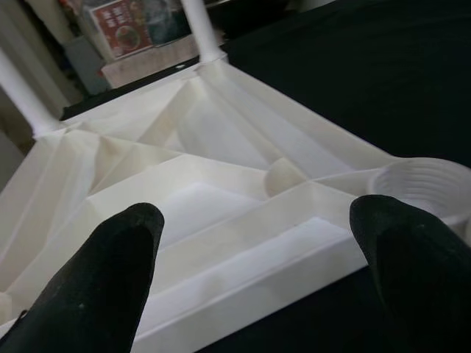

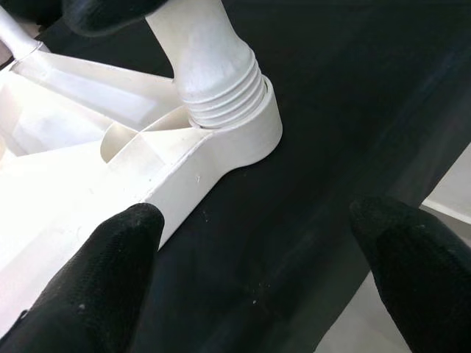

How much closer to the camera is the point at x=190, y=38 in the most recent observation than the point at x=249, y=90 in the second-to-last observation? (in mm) 202 mm
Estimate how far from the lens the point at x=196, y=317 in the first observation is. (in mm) 166 mm
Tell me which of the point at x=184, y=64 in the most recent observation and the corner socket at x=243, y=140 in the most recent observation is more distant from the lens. the corner socket at x=243, y=140 in the most recent observation
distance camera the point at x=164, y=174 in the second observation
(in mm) 183 mm
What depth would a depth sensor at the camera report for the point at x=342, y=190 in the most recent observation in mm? 189 mm
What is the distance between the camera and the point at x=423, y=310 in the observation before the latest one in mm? 68 mm
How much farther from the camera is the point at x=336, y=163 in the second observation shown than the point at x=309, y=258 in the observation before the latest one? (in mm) 33 mm
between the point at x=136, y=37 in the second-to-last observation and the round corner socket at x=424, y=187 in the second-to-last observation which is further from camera the point at x=136, y=37 in the second-to-last observation
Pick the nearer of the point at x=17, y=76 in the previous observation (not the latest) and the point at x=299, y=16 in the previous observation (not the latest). the point at x=17, y=76 in the previous observation (not the latest)
